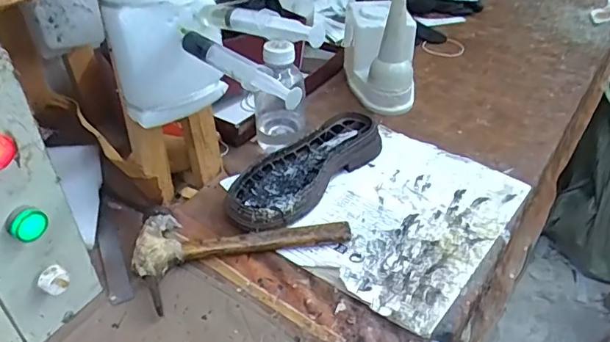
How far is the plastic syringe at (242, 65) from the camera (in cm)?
43.8
